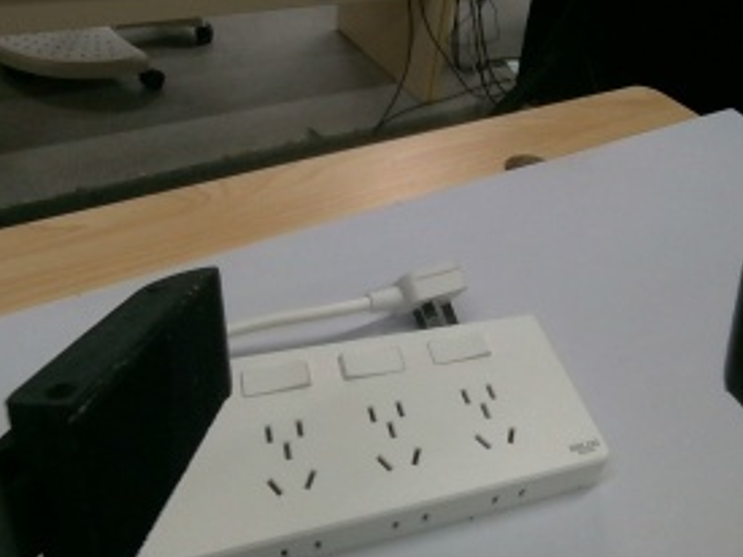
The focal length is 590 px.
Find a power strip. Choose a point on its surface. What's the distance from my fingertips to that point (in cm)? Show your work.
Where the fingertips would meet: pixel (469, 290), depth ≈ 11.2 cm
Power strip: pixel (390, 436), depth ≈ 24.9 cm
Forward = object depth - fingertip depth = 24.9 - 11.2 = 13.7 cm
Right of the fingertips ≈ -2.1 cm
Down from the fingertips ≈ 7.0 cm
Straight-line distance = √(forward² + right² + down²) = √(13.7² + (-2.1)² + 7.0²) = 15.5 cm
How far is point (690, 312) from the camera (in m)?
0.367
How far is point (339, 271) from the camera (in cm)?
35.3
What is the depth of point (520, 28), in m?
2.001
